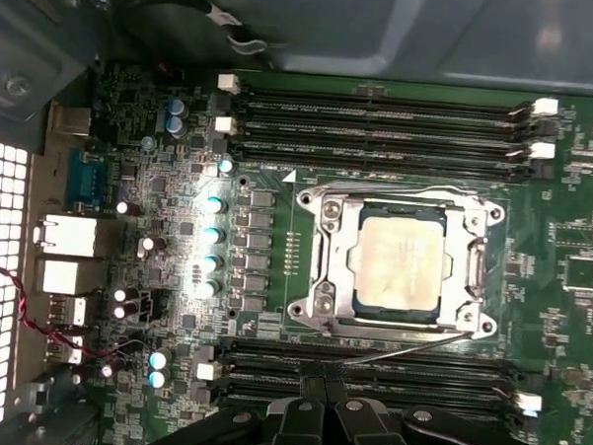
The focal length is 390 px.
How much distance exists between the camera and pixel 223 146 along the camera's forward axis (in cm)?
17.9

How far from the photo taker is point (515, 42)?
0.508 ft

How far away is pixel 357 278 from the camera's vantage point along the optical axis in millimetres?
187

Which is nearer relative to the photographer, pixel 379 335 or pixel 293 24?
pixel 293 24

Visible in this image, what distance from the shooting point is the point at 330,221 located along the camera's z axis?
0.190 meters

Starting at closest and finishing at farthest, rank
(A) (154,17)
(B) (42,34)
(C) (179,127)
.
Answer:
(B) (42,34) < (A) (154,17) < (C) (179,127)

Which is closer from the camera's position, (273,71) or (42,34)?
(42,34)

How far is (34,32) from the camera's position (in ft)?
0.410

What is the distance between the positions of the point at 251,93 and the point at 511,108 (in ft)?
0.422

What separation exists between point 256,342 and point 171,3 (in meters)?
0.150

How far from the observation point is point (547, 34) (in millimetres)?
147

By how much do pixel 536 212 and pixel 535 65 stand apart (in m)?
0.069

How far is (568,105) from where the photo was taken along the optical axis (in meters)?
0.194

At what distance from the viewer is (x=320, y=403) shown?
0.378 ft

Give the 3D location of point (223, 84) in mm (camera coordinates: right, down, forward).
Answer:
(-34, -64, 181)

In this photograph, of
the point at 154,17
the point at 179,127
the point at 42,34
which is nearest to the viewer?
the point at 42,34

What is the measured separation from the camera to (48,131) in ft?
0.560

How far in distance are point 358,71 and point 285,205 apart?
0.252 ft

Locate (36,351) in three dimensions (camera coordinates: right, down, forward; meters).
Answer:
(-0.116, 0.058, 0.172)

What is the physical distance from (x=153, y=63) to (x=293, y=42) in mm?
66

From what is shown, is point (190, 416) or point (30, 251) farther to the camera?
point (190, 416)

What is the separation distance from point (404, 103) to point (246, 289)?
0.393ft

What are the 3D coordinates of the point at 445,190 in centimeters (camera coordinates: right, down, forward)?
(7.4, -1.6, 19.2)
